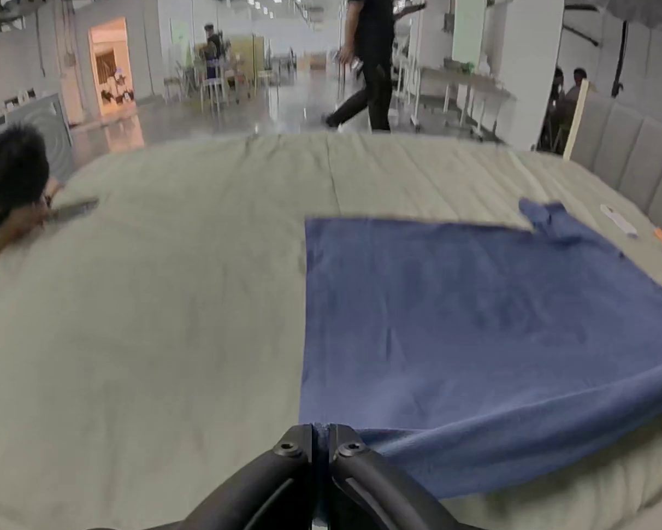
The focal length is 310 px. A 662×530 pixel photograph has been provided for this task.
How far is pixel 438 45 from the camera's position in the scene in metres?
4.49

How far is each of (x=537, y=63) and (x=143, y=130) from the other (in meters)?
4.86

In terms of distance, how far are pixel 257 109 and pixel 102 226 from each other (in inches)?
167.62

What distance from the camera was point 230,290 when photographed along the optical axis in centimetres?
36.9

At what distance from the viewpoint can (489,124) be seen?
332.3cm

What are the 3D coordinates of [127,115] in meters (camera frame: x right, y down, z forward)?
(-3.948, -3.065, 4.860)

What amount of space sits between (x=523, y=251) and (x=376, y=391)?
15.12 inches

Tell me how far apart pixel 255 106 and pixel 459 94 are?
10.588 ft

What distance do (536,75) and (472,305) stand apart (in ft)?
10.40

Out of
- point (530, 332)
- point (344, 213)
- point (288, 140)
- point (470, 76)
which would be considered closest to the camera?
point (530, 332)

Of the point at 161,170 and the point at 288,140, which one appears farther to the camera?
the point at 288,140

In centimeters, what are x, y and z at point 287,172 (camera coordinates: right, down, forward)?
(-9.9, -21.1, 68.9)

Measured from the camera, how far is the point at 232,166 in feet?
2.38

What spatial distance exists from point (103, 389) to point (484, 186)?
2.677 feet

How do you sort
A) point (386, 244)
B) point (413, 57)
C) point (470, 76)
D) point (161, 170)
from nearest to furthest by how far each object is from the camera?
point (386, 244), point (161, 170), point (470, 76), point (413, 57)

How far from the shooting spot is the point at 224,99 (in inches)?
177.03

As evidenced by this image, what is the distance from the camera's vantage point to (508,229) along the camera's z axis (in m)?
0.53

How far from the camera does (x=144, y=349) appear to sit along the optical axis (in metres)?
0.29

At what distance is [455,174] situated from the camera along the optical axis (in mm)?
736

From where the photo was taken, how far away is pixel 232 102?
457.8 cm

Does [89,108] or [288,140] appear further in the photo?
[89,108]

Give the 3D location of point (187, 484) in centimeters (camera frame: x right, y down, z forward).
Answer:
(-11.3, 17.1, 18.6)

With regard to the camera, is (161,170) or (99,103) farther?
(99,103)
